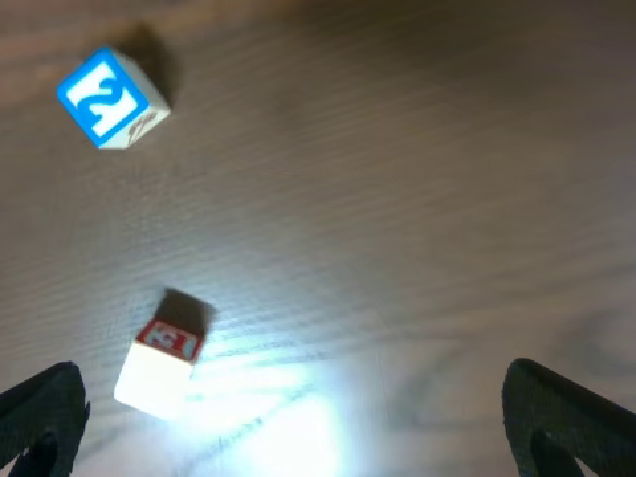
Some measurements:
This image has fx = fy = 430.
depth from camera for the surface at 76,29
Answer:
192 millimeters
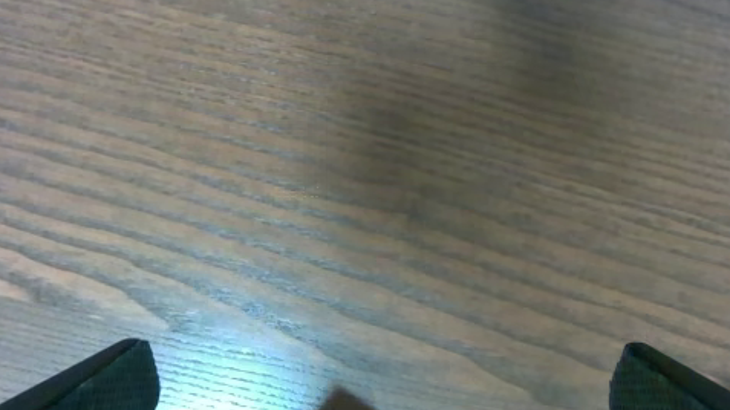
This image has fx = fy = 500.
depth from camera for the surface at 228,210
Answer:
226 millimeters
